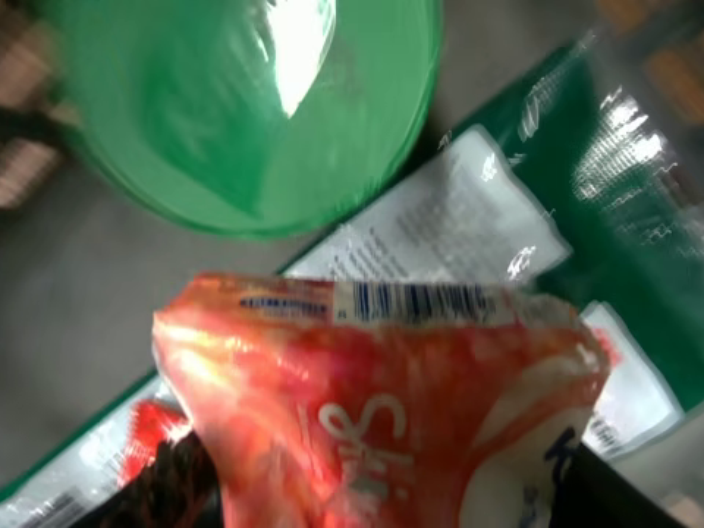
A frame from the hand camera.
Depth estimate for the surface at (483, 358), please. 6.0 cm
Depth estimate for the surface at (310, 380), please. 6.1 cm
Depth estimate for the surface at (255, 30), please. 7.3 cm
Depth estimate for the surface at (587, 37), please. 13.3 cm
